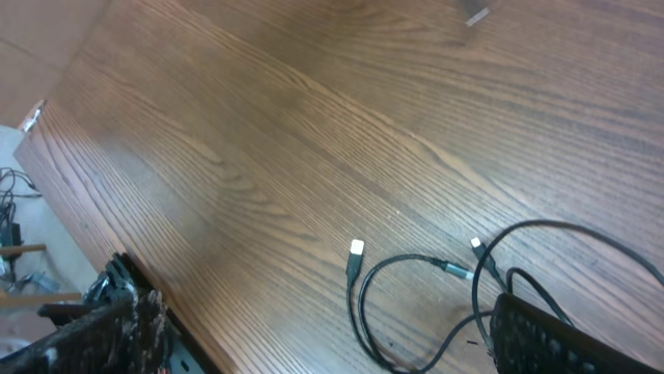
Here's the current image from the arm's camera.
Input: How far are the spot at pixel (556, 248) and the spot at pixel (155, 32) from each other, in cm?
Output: About 67.2 cm apart.
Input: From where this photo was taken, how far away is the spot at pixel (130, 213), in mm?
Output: Looks like 519 mm.
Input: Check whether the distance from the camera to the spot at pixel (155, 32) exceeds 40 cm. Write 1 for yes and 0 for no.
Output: 1
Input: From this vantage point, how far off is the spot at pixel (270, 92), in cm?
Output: The depth is 46.7 cm.
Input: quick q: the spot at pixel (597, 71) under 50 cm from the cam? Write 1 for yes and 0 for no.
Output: 1
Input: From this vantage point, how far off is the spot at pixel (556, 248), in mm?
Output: It's 311 mm away.
